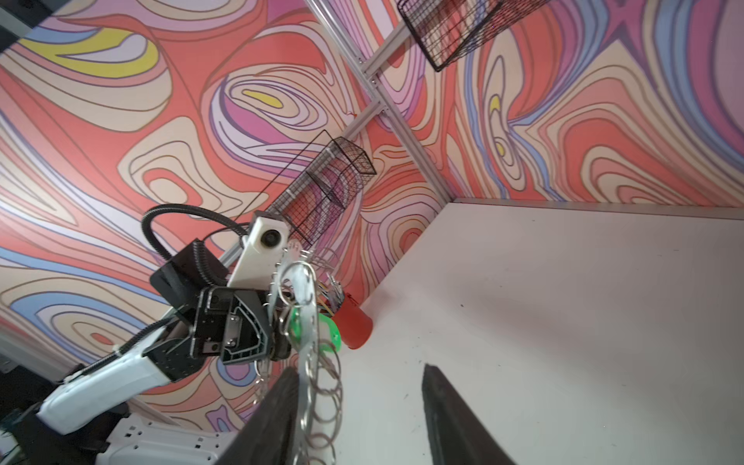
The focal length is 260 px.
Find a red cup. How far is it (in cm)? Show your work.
Position in the image: (352, 322)
Edge pixels: (339, 309), (366, 341)
Size in pixels = sqrt((366 - 339)^2 + (341 - 309)^2) = 42 px
Real size ≈ 11.0 cm
Depth = focal length * real size / size in pixels = 260 * 11.0 / 42 = 68.1 cm
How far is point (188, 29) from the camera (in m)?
0.62
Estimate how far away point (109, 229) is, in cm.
61.4
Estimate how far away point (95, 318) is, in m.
0.62
